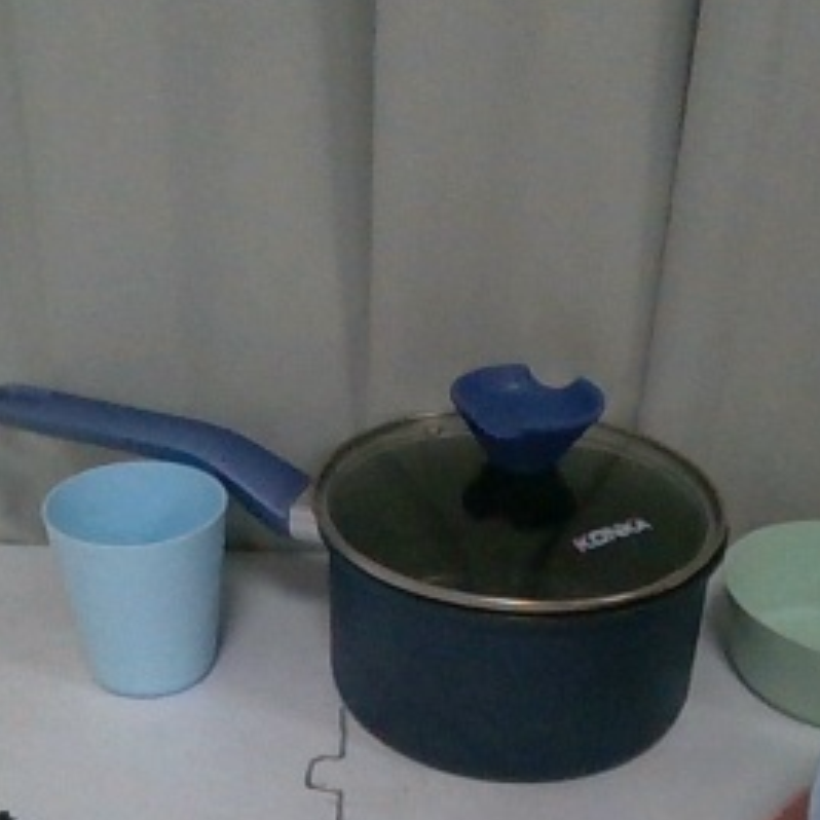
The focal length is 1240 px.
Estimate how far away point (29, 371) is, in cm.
58.7
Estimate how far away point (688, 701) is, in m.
0.55
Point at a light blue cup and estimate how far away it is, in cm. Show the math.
Pixel: (140, 633)
Edges: (135, 463), (135, 695)
Size in the image = 695 - 463 = 232 px
Actual size ≈ 10.3 cm
Distance from the camera = focal length · actual size / size in the image = 1240 · 10.3 / 232 = 55.1 cm
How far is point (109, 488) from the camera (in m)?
0.55
